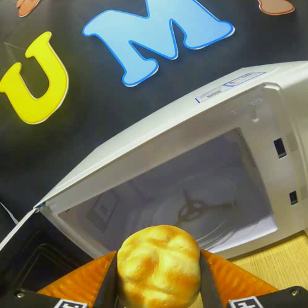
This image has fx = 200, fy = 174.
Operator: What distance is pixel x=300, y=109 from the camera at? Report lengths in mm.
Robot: 117 mm
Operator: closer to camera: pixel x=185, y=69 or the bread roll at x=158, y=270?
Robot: the bread roll at x=158, y=270
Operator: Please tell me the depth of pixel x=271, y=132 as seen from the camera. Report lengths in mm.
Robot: 142 mm
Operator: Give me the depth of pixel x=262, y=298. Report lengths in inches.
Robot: 2.1 in
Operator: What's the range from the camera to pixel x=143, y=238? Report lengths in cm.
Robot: 12.2 cm
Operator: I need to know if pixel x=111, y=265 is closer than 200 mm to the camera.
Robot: yes
